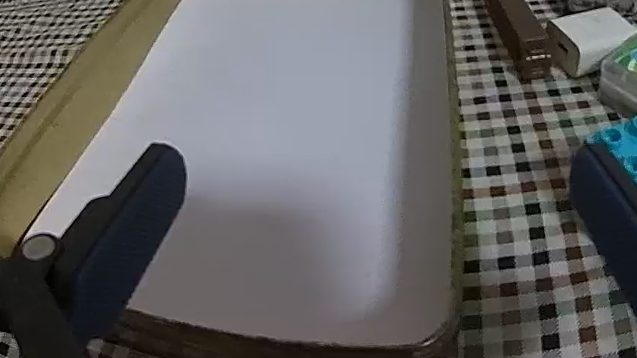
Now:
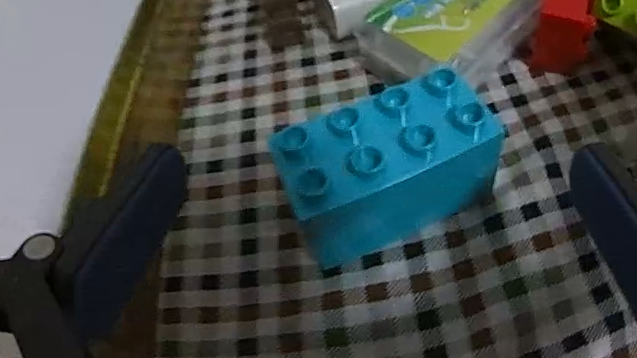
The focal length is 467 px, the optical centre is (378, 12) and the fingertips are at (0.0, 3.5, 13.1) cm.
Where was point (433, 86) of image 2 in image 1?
out of view
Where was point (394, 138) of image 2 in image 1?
out of view
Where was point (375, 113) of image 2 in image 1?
out of view
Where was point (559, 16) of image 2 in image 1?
out of view
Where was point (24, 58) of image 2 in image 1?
[252, 66]
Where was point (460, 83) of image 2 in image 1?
out of view
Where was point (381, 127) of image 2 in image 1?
out of view
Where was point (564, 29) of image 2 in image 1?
out of view
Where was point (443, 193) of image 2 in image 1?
out of view
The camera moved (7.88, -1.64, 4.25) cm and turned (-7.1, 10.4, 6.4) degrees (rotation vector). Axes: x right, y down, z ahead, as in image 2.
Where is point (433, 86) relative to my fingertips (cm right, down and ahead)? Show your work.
Same point in image 1: out of view, so can't triangulate
Depth ≈ 12.8 cm
Right of the camera = (x − centre x) × depth ÷ focal length = (433 − 378) × 12.8 ÷ 467 = 1.5 cm
Down from the camera = (y − centre y) × depth ÷ focal length = (86 − 12) × 12.8 ÷ 467 = 2.0 cm
Offset = (right, down, depth) − fingertips = (1.5, 2.0, 12.8) − (0.0, 3.5, 13.1) = (1.5, -1.5, -0.3) cm
If I closed now, would that point be between the fingertips? maybe
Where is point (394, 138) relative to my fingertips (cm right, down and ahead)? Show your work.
Same point in image 1: out of view, so can't triangulate
Depth ≈ 11.8 cm
Right of the camera = (x − centre x) × depth ÷ focal length = (394 − 378) × 11.8 ÷ 467 = 0.4 cm
Down from the camera = (y − centre y) × depth ÷ focal length = (138 − 12) × 11.8 ÷ 467 = 3.2 cm
Offset = (right, down, depth) − fingertips = (0.4, 3.2, 11.8) − (0.0, 3.5, 13.1) = (0.4, -0.3, -1.3) cm
If I closed now, would that point be between the fingertips? yes
